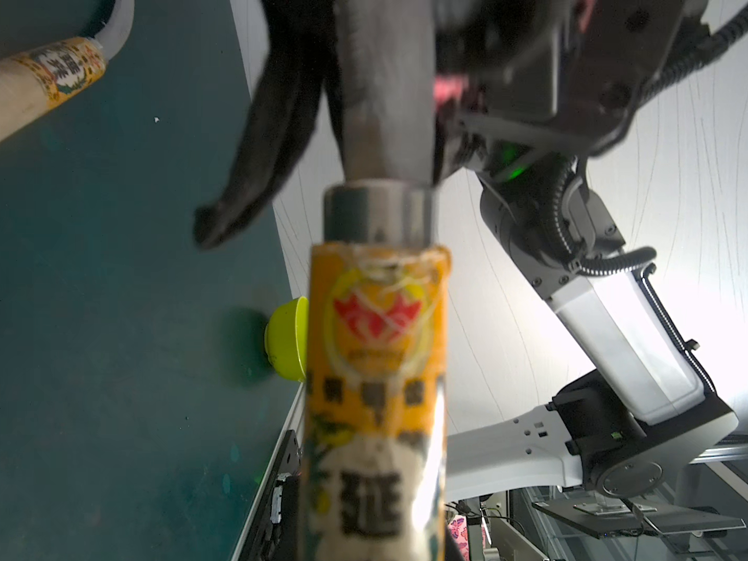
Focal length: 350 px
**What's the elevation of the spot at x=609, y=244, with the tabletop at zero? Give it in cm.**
About 32.8 cm.

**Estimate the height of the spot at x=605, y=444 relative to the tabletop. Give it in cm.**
About 35.1 cm.

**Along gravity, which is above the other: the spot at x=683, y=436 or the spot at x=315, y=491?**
The spot at x=683, y=436.

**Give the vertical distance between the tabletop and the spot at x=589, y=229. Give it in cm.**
About 31.1 cm.

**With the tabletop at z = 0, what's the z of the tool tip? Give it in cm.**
About 15.9 cm.

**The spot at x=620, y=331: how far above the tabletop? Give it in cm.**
About 34.1 cm.

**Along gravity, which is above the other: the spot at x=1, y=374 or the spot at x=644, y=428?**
The spot at x=644, y=428.

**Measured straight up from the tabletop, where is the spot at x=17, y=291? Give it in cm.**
About 0.0 cm.

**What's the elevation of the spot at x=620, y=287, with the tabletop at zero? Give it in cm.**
About 33.8 cm.

